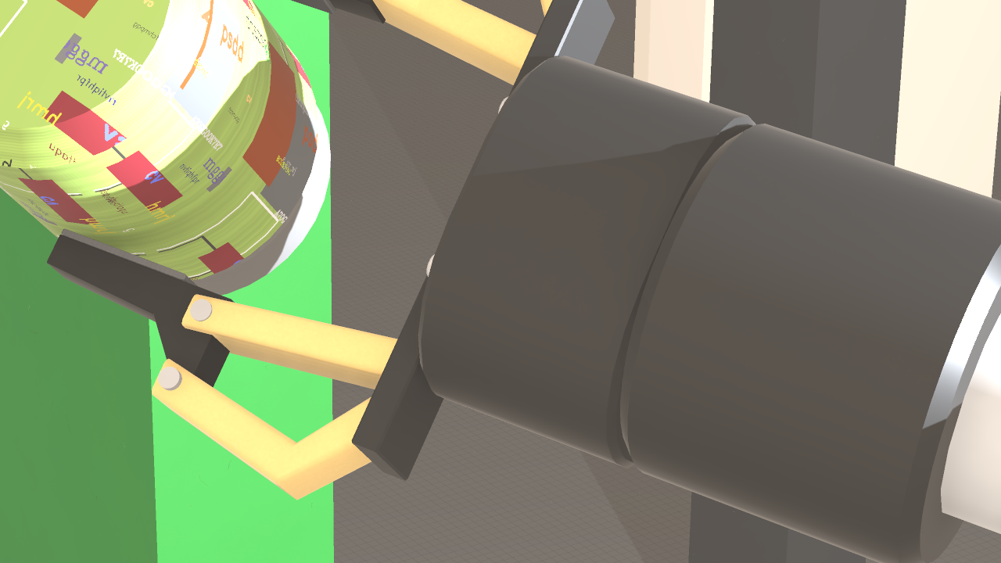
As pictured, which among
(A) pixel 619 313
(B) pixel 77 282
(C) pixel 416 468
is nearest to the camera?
(A) pixel 619 313

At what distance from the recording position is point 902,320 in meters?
0.494

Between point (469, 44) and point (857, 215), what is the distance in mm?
98

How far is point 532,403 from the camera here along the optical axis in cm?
53.1

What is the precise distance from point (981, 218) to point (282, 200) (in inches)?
6.29

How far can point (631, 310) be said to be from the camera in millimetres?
515

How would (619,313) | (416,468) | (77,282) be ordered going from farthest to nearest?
1. (416,468)
2. (77,282)
3. (619,313)

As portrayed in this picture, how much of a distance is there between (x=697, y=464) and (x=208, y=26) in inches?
4.98

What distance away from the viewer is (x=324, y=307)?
1481 millimetres

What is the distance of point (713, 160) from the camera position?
520 mm

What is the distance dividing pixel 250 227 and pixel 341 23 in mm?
4299

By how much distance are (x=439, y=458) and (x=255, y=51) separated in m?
2.724

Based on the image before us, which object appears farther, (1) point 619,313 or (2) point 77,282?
(2) point 77,282

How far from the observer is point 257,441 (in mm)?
547

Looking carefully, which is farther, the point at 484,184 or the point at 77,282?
the point at 77,282

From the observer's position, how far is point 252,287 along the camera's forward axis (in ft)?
4.757

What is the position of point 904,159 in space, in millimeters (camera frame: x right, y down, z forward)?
(564, -171, 3909)

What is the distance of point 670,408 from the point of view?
51.3cm

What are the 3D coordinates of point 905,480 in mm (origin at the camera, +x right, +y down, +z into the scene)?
(72, 35, 496)

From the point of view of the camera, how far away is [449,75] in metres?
4.603

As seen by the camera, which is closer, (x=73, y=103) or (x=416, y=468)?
(x=73, y=103)

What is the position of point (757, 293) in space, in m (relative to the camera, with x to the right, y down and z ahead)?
(0.046, 0.002, 0.503)

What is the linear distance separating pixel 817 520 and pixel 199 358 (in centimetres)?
12.9
